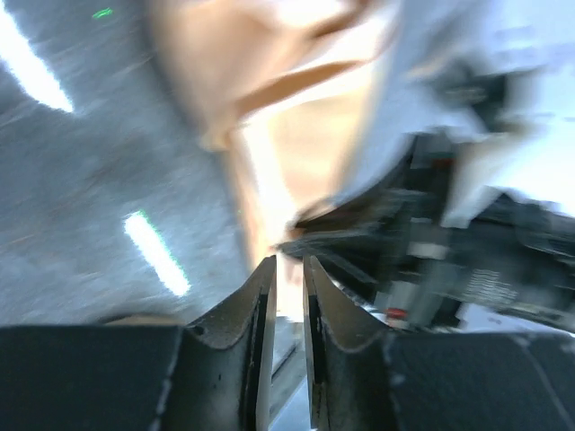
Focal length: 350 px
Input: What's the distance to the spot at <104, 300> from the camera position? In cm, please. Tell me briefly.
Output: Looks like 16.5 cm.
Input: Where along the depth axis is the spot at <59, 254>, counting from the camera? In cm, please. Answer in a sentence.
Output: Its depth is about 13.7 cm.
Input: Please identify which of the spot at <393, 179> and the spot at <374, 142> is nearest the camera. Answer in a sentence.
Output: That would be the spot at <393, 179>.
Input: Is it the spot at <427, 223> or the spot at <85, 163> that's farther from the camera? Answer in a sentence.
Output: The more distant is the spot at <427, 223>.
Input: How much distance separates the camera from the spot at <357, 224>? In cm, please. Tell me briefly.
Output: Close to 18.8 cm.
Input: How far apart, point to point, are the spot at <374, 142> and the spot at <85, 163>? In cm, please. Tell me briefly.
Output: About 19.5 cm, straight-line.
